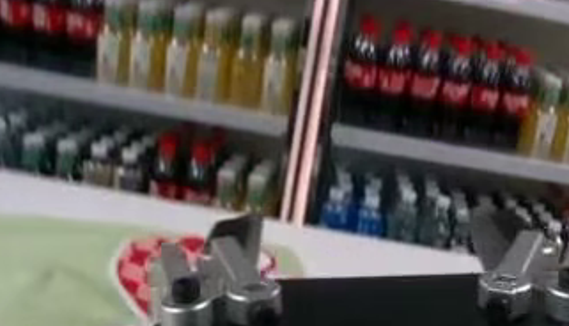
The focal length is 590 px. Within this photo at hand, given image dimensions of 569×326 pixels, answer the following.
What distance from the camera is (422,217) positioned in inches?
52.07

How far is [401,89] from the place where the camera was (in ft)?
4.252

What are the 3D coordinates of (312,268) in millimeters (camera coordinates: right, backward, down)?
(22, -427, 75)

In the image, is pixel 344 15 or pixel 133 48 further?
pixel 133 48

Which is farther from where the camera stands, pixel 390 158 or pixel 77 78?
pixel 390 158

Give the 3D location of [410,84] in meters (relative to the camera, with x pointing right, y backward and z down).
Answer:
(0.285, -1.297, -0.178)

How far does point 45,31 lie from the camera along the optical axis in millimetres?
1356

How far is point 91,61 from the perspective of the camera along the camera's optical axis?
139.0cm

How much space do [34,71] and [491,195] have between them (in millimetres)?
1121

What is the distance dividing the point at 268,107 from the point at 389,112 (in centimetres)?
27.1

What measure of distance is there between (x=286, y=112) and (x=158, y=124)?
0.446 metres

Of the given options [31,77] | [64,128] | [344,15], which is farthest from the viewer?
[64,128]

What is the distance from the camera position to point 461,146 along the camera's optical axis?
127.4 centimetres

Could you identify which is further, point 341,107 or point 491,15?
point 491,15

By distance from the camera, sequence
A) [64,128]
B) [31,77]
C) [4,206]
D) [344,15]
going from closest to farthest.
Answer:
[4,206] < [344,15] < [31,77] < [64,128]

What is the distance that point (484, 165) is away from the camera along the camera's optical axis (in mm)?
1271

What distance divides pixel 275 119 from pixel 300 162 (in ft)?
0.440

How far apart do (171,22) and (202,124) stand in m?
0.285

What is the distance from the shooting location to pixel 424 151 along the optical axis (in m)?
1.276

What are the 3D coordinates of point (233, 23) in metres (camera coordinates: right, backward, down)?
(-0.112, -1.362, -0.317)

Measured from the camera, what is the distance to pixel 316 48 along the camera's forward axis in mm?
1167

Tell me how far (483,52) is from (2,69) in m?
1.047

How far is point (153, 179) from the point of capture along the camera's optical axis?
1386mm
